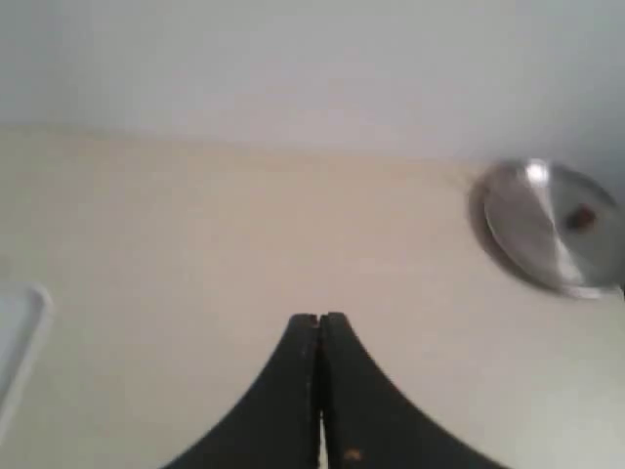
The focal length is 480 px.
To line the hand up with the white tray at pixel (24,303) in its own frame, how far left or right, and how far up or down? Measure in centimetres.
Left: 25.8 cm; down: 15.5 cm

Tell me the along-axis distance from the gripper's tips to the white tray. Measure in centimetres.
28.9 cm

